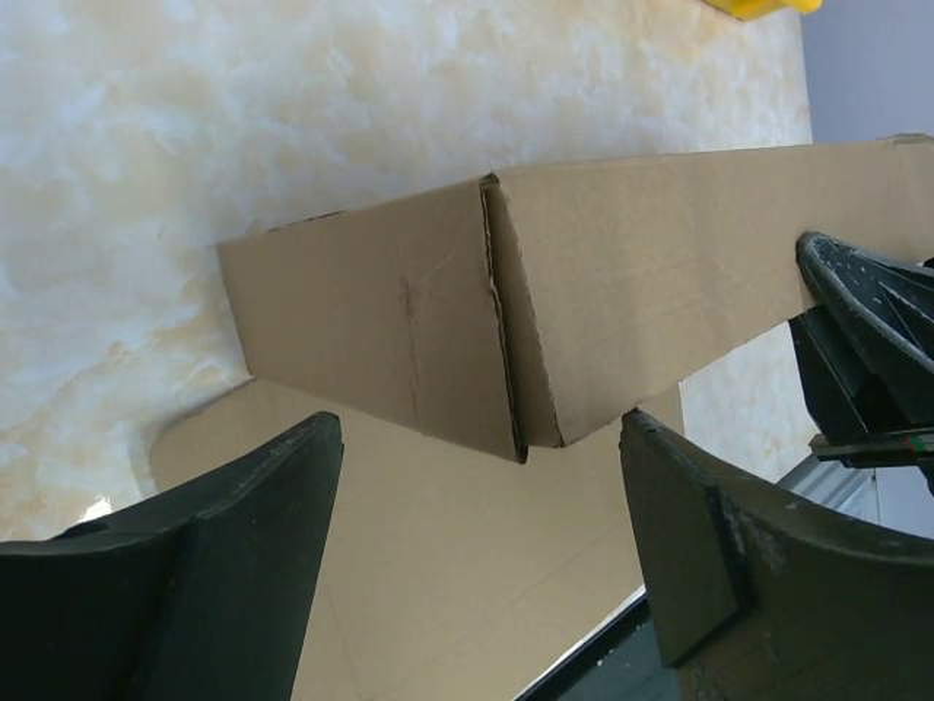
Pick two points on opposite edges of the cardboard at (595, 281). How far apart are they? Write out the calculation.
Physical size ≈ 5.9 cm
Edges: (566, 165), (628, 408)
Size in the image = sqrt((628 - 566)^2 + (408 - 165)^2) = 251 px
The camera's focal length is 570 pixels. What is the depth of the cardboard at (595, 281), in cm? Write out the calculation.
Distance = focal length * physical size / size in the image = 570 * 5.9 / 251 = 13.4 cm
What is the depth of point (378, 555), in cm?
30.1
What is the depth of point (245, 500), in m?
0.090
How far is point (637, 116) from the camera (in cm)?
43.8
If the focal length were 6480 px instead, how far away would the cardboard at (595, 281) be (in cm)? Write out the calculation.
Distance = focal length * physical size / size in the image = 6480 * 5.9 / 251 = 152.3 cm
